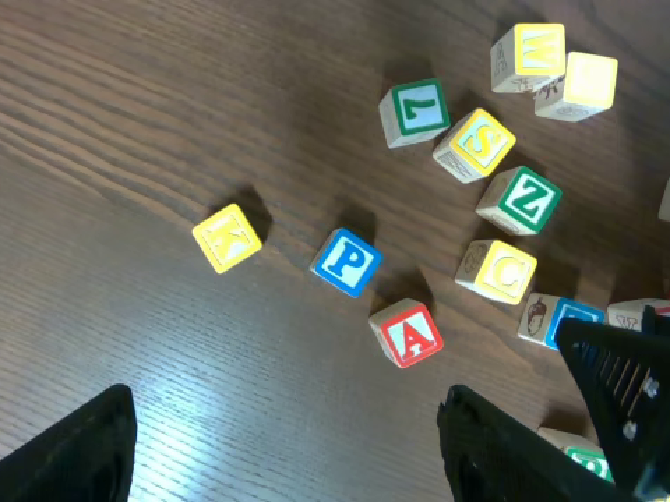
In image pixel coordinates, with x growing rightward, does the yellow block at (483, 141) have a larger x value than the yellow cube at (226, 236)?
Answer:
Yes
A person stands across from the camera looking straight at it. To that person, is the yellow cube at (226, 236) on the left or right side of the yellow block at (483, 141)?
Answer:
Right
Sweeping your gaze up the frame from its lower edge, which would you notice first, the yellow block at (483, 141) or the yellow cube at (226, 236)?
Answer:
The yellow cube
